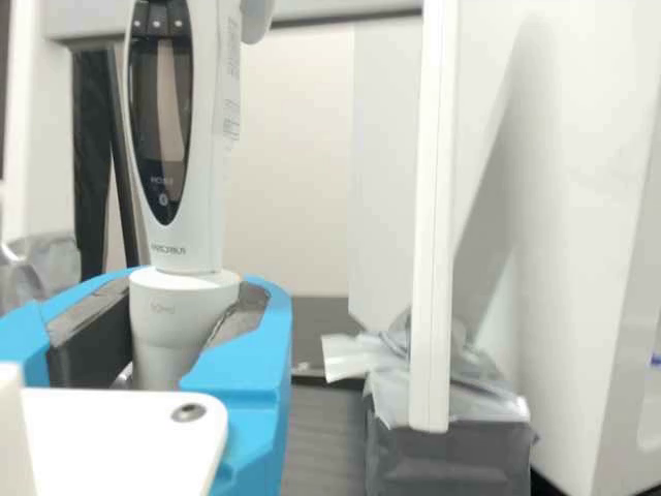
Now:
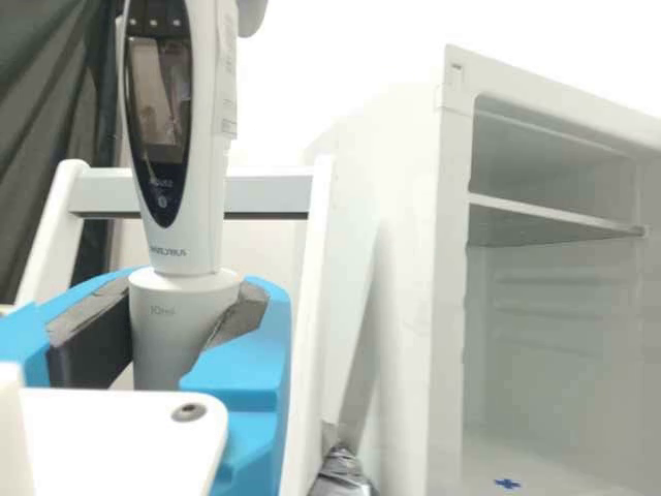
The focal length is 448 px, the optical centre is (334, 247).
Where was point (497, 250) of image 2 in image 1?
hidden
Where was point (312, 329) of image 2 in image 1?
[443, 195]
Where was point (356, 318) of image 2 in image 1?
[471, 172]
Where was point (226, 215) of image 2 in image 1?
[283, 22]
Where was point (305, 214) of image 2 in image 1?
[413, 7]
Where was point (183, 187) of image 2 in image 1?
moved
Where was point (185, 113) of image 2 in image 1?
moved
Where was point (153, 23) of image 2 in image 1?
moved
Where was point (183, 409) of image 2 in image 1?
on the gripper
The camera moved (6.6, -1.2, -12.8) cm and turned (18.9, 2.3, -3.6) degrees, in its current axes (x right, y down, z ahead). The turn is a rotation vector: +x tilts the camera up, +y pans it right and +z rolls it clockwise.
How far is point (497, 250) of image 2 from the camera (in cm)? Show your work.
In image 1: hidden, so can't triangulate
Depth ≈ 71.0 cm
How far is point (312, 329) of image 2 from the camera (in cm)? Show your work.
In image 1: (443, 195)
Lens distortion: small
With the camera's turn undone = (443, 195) rotated by (-18.9, -2.3, 3.6) degrees = (424, 351)
Shift in x = 424 − 312 = 112 px
Pixels from centre = 424 − 334 = 90 px
Depth = (focal length × move right − pixels from centre × move ahead) / shift = (448 × 6.6 − 90 × (-12.8)) / 112 = (2956.8 − (-1152)) / 112 = 4108.8 / 112 = 36.7 cm
